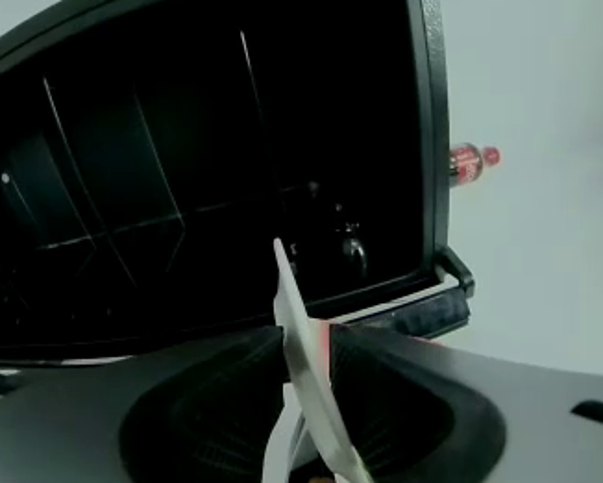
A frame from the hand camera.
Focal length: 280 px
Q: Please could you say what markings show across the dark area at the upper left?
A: Thin, pale lines run across the dark area, some of them crossing one another.
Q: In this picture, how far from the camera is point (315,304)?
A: 13.0 inches.
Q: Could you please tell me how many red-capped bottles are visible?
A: There is one red-capped bottle visible.
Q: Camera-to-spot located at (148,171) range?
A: 19.8 inches.
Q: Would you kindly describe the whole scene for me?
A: A large black object with a very dark interior fills much of the upper left, and a bottle with a red cap sticks out from behind its right edge against a pale surface. At the bottom, the gripper's dark pads and a thin pale piece between them reach into the view.
